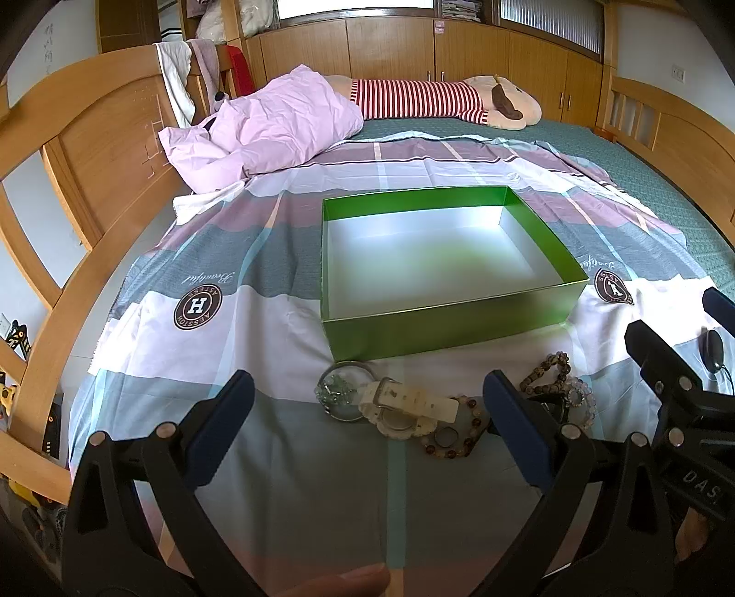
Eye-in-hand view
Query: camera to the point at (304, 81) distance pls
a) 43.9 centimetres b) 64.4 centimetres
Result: b
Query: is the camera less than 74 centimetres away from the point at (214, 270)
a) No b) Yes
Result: b
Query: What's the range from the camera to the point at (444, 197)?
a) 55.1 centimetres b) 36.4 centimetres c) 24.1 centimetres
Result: b
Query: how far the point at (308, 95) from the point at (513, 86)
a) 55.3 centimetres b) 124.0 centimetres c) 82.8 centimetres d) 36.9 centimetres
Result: c
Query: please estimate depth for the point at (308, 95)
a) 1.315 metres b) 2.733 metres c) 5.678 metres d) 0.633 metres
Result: d
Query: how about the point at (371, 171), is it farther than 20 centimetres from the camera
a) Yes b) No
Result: a
